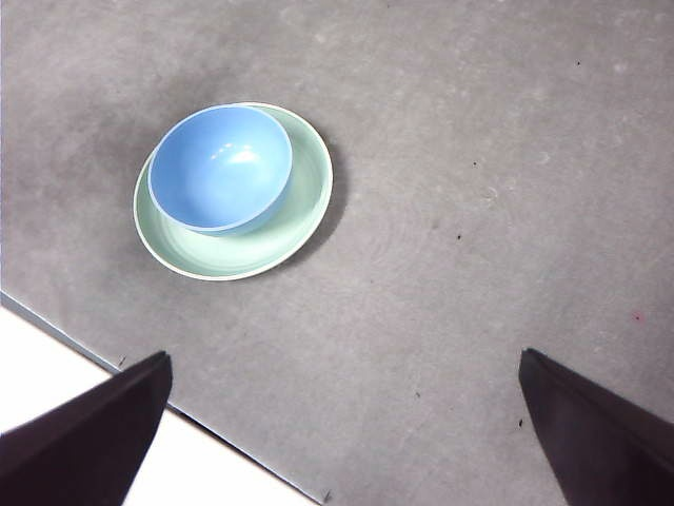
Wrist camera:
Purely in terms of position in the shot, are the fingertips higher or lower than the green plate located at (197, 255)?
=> lower
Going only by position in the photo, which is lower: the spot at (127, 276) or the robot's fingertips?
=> the robot's fingertips
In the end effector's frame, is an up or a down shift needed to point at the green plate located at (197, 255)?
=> down
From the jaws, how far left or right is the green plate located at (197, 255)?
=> left by 146 millimetres
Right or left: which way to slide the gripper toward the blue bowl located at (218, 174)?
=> left
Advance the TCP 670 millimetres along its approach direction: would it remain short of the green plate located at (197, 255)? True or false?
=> false
